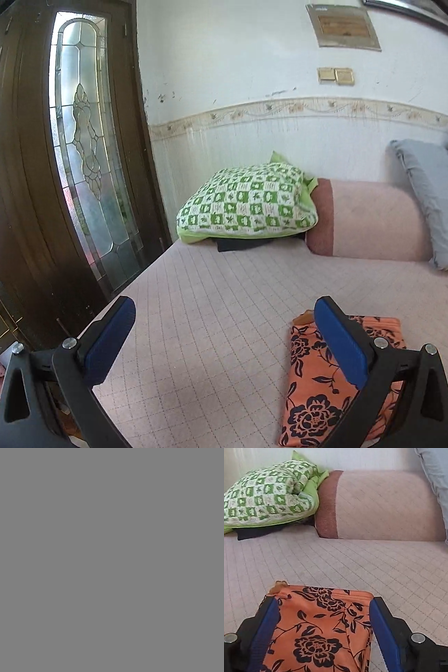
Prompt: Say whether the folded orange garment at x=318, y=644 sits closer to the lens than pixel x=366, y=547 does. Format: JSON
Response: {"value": true}

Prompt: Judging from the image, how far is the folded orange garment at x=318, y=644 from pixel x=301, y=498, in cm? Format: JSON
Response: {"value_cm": 50.9}

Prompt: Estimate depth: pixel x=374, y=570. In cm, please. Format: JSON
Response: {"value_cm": 54.9}

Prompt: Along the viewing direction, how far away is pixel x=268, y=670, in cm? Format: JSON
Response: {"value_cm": 25.5}

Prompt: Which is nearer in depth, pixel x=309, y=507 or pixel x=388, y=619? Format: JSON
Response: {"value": "pixel x=388, y=619"}

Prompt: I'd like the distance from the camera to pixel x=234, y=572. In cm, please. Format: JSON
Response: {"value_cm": 57.7}

